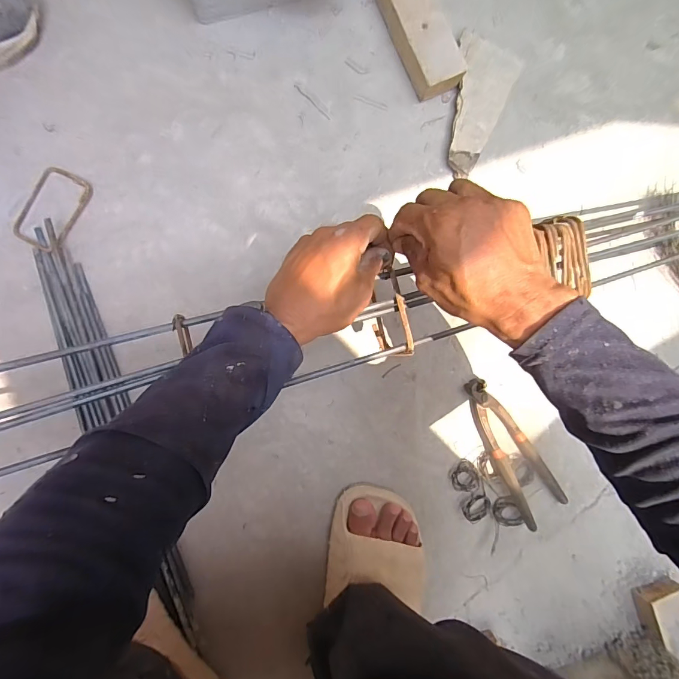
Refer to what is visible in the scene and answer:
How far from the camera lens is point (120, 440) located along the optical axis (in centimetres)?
23.1

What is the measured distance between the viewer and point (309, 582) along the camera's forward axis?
21.31 inches

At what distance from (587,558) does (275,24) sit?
0.852 meters

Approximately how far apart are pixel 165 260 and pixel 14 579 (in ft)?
1.299

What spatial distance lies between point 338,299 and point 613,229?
47.4cm

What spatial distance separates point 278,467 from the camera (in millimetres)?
533

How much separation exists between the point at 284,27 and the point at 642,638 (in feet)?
3.201

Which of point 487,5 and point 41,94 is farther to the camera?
point 487,5

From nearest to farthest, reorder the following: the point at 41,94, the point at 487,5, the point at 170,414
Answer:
the point at 170,414
the point at 41,94
the point at 487,5

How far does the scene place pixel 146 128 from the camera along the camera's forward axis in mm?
501

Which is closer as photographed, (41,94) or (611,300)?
(41,94)

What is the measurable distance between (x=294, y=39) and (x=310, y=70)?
0.042 m

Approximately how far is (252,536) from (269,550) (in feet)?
0.101

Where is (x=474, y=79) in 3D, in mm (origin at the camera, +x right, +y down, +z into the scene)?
(177, -341, 516)

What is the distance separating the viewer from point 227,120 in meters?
0.508

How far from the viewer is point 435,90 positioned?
500mm

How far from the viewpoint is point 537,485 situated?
0.563 metres

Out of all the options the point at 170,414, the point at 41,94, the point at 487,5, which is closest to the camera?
the point at 170,414

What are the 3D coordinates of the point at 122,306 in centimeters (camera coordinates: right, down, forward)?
(-27.9, -4.2, 50.6)

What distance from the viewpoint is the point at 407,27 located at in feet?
1.594

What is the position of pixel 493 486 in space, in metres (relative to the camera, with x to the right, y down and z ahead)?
(0.219, 0.210, 0.560)

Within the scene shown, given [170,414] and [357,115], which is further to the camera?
[357,115]

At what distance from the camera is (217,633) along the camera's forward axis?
53.0 centimetres
